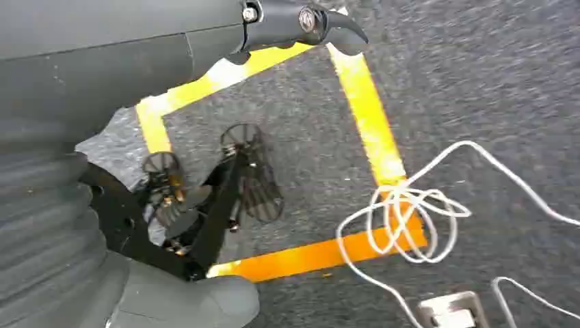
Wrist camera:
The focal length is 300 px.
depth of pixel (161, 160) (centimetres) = 70.0
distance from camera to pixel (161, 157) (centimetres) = 70.1
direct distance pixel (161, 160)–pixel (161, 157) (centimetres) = 0.9
